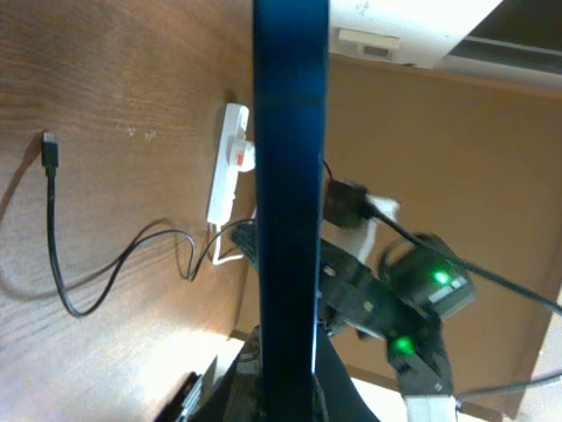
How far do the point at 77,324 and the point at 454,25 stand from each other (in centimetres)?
67.3

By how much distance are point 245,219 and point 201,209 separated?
0.298 metres

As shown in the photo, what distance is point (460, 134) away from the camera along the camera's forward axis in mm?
941

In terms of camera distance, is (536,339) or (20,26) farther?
(536,339)

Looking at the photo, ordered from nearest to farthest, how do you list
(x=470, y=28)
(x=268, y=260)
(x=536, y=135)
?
(x=268, y=260) < (x=470, y=28) < (x=536, y=135)

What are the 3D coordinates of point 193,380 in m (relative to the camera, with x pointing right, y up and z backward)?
(-0.185, -0.360, -0.813)

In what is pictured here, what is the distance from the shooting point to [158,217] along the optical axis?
19.09 inches

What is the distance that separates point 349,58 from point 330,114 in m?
0.150

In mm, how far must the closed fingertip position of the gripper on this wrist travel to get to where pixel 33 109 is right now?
267

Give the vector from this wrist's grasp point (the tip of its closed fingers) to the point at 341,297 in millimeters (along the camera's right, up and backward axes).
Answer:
(49, -40, -229)

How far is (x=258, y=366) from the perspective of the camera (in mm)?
73

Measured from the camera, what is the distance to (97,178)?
1.157 feet

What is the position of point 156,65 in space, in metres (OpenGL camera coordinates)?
(-0.130, 0.153, -0.403)

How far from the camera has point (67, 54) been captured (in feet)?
0.942

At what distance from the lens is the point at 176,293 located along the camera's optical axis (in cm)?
60.0

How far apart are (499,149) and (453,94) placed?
7.08 inches

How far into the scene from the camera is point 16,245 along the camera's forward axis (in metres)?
0.281

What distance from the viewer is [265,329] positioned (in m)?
0.065

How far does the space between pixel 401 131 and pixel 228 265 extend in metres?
0.547

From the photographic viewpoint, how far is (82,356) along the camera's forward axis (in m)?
0.391

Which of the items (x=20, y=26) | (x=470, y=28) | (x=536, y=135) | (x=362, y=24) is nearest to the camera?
(x=20, y=26)

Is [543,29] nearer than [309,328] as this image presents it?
No

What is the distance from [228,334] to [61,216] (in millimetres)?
816

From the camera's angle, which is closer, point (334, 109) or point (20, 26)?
point (20, 26)

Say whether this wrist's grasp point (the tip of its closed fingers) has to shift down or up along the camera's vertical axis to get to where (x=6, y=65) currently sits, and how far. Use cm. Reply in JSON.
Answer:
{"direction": "up", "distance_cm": 12.5}

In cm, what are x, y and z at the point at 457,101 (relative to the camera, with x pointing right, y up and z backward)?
(44.5, 27.6, -93.8)

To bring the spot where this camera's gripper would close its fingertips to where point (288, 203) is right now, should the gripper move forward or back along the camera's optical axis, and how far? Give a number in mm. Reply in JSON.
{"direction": "back", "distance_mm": 39}
